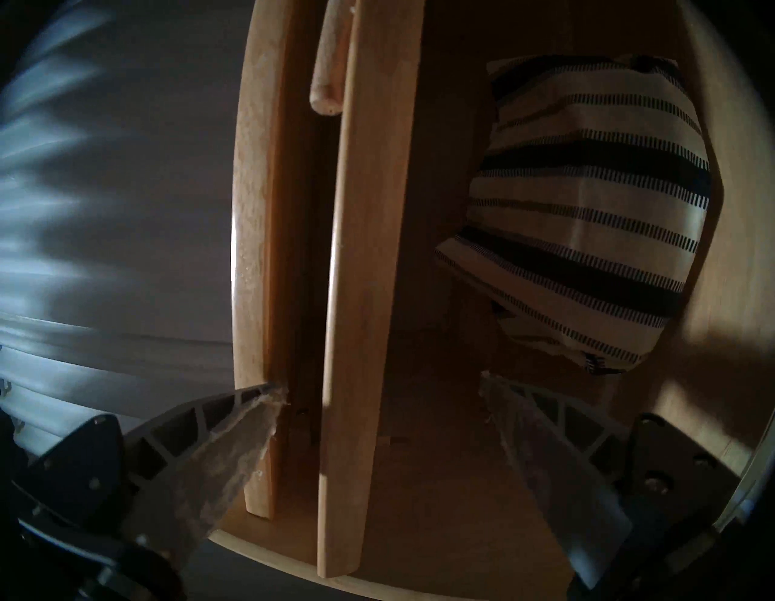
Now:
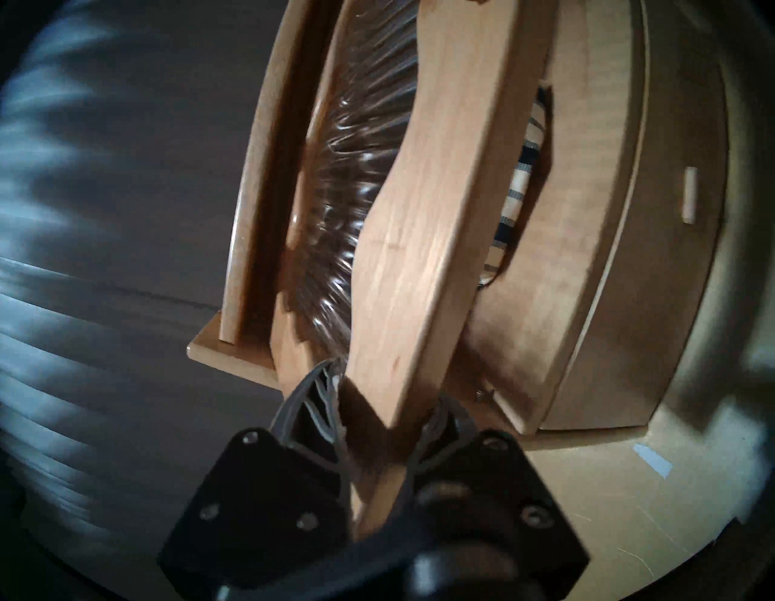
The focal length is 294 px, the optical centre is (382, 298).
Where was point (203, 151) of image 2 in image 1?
[215, 185]
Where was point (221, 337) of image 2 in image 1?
[249, 508]
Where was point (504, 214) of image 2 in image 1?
[672, 279]
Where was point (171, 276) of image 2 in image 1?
[201, 319]
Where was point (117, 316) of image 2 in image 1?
[151, 366]
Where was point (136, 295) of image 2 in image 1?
[168, 342]
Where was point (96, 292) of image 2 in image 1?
[125, 343]
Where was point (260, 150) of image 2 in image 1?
[254, 233]
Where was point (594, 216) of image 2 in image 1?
out of view
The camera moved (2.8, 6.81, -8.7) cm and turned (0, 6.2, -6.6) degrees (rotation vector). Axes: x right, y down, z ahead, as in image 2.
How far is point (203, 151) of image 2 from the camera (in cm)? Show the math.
Match in image 1: (215, 185)
Lens distortion: too large to triangulate
Estimated depth ≈ 85.5 cm
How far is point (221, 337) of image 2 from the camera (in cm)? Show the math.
Match in image 1: (249, 508)
Lens distortion: too large to triangulate
Estimated depth ≈ 20.8 cm
